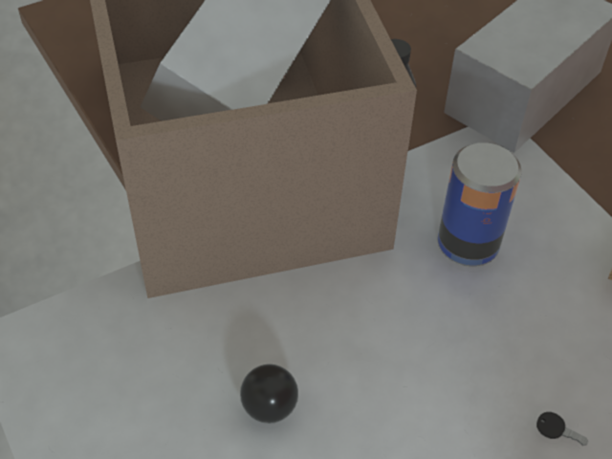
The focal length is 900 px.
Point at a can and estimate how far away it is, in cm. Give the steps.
Position in the image: (478, 204)
Edges: (462, 265), (493, 143)
Size in pixels = √((493 − 462)² + (265 − 143)²) = 126 px
Actual size ≈ 13.2 cm
Distance from the camera = focal length × actual size ÷ size in pixels = 900 × 13.2 ÷ 126 = 94.3 cm
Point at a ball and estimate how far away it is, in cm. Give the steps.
Position in the image: (269, 393)
Edges: (269, 363), (269, 423)
Size in pixels = 423 − 363 = 60 px
Actual size ≈ 5.1 cm
Distance from the camera = focal length × actual size ÷ size in pixels = 900 × 5.1 ÷ 60 = 76.5 cm
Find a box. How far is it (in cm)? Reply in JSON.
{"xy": [527, 66], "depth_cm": 99.4}
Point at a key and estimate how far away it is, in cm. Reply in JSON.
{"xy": [557, 427], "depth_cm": 81.3}
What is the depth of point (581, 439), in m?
0.806
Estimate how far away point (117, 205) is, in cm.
198.0
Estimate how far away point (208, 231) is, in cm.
85.0
